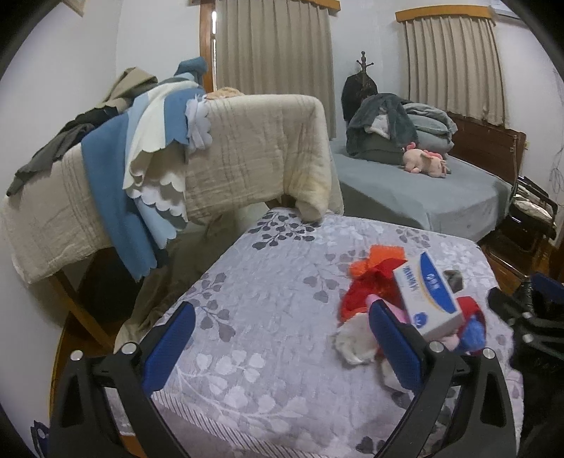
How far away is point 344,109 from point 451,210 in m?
2.390

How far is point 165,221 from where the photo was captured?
37.0cm

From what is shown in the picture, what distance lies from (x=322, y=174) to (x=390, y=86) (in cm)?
318.7

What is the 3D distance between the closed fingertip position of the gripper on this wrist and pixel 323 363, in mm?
151

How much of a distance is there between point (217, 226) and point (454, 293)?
1504 mm

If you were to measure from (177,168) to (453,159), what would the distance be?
2.503m

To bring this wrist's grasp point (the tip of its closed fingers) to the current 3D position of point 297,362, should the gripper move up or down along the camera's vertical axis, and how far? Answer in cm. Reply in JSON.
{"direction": "down", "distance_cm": 10.9}

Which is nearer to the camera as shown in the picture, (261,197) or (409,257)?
(409,257)

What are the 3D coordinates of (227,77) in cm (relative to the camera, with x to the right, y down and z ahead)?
(-58.0, -173.9, 177.8)

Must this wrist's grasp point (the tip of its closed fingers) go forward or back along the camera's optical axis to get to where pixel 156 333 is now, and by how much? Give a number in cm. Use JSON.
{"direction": "back", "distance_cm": 5.4}

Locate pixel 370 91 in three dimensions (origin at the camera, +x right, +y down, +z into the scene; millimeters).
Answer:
(1171, -1955, 2167)

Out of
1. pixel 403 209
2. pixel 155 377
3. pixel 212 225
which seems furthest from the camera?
pixel 212 225

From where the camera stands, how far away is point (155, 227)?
1.166ft

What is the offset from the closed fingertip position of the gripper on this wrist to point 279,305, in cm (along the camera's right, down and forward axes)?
(-0.3, 6.0, 16.9)

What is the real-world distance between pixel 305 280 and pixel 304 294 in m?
0.031

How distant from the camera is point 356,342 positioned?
0.680ft

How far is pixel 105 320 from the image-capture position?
30.39 inches

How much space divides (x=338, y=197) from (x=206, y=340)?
1.879ft

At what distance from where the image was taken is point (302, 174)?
50.4 cm

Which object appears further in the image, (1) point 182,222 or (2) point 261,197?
(2) point 261,197

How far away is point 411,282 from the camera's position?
21.4cm

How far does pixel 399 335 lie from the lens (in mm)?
76

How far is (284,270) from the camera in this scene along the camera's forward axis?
0.365m

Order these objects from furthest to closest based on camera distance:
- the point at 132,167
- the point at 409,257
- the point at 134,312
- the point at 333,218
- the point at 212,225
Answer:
the point at 212,225, the point at 134,312, the point at 333,218, the point at 409,257, the point at 132,167

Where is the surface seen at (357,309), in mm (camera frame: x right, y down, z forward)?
(96, 88, 249)

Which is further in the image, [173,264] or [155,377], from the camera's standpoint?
[173,264]

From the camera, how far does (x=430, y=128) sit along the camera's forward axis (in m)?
1.067
